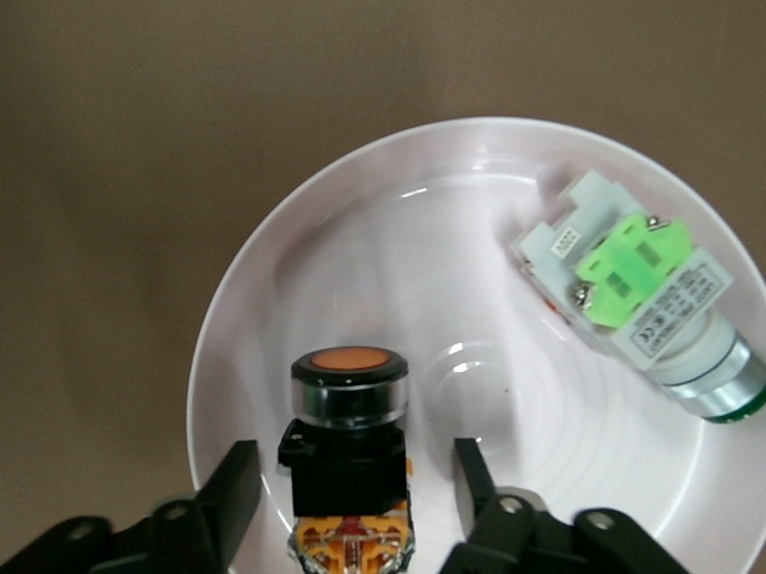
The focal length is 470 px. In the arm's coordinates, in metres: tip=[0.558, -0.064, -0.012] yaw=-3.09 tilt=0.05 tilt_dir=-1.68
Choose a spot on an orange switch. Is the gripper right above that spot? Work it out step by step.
Orange switch: at (348, 459)
Going straight down, the gripper lands at: (355, 457)
Gap right in the picture ≈ 0.001 m
Gap up in the picture ≈ 0.014 m
Picture right, in the arm's axes = (cos(yaw), sin(yaw)) = (cos(-3.09), sin(-3.09)) = (-0.999, -0.052)
Picture up, in the arm's axes = (-sin(yaw), cos(yaw)) = (0.052, -0.999)
Move = gap right × picture right + gap up × picture up = 0.001 × (-0.999, -0.052) + 0.014 × (0.052, -0.999) = (0.000, -0.014) m
New position = tip + move = (0.558, -0.064) + (0.000, -0.014) = (0.558, -0.078) m
Length of the move = √(0.000² + (-0.014)²) = 0.014 m
Lined up (within 0.02 m)? 0.014 < 0.02, so yes
